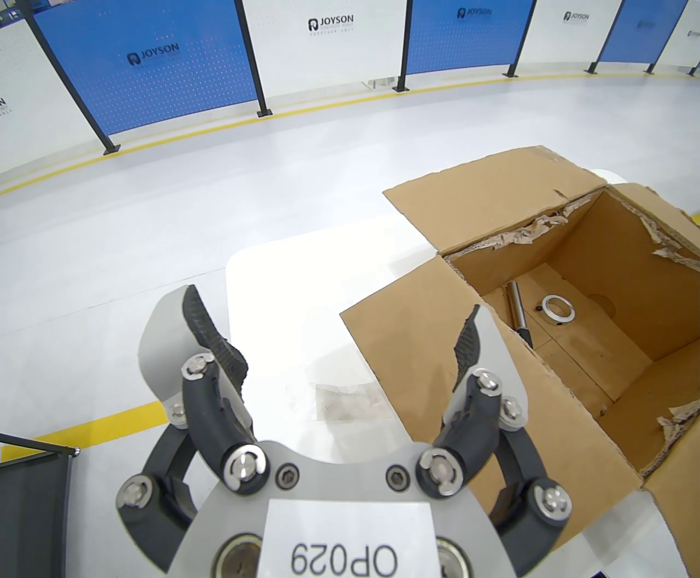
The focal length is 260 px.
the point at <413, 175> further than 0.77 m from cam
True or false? True.
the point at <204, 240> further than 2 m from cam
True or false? False.
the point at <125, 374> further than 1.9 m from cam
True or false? False.
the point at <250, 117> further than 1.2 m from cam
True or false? True.
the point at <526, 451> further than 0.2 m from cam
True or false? False.
